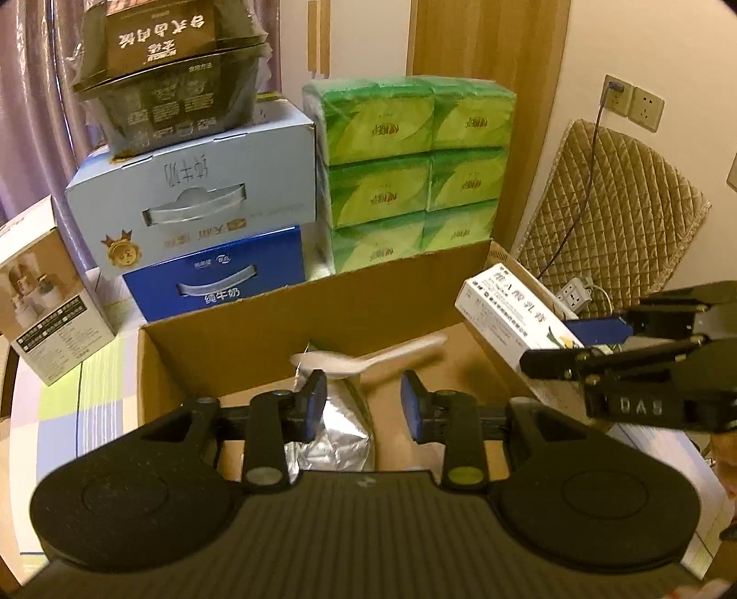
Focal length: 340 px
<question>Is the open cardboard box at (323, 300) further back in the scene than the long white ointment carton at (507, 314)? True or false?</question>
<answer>true</answer>
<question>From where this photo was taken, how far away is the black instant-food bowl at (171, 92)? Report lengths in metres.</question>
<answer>0.237 m or so.</answer>
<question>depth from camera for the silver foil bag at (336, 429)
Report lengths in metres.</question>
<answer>0.261 m, roughly.</answer>
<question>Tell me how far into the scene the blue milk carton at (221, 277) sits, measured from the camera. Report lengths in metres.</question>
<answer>Depth: 0.395 m.</answer>
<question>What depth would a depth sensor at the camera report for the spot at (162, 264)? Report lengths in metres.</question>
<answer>Its depth is about 0.345 m.</answer>
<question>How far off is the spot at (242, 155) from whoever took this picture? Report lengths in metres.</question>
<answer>I'd say 0.310 m.</answer>
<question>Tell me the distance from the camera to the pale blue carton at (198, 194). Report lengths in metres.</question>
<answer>0.314 m or so.</answer>
